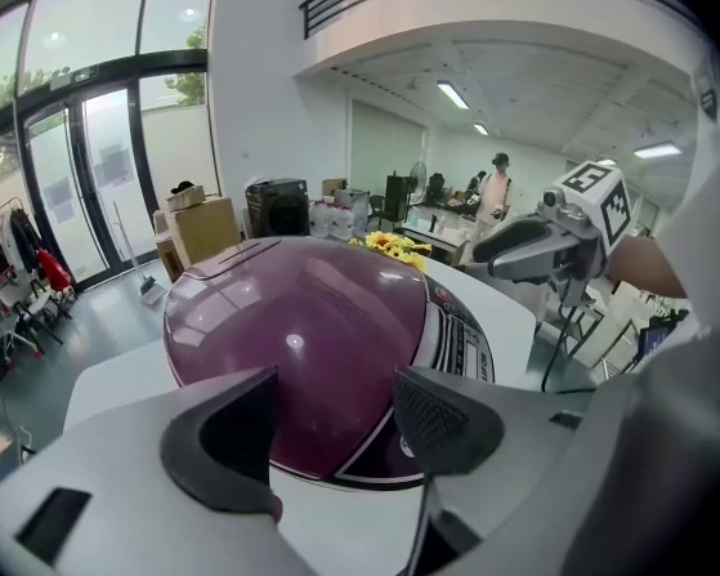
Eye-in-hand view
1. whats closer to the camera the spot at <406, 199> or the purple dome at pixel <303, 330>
the purple dome at pixel <303, 330>
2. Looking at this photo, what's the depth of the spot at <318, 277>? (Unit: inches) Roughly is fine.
5 in
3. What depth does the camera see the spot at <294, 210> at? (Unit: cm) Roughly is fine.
210 cm
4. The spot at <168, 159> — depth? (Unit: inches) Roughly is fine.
56 in
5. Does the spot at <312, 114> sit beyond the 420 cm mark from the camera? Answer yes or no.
no
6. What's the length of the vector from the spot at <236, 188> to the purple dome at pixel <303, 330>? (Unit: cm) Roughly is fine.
302 cm
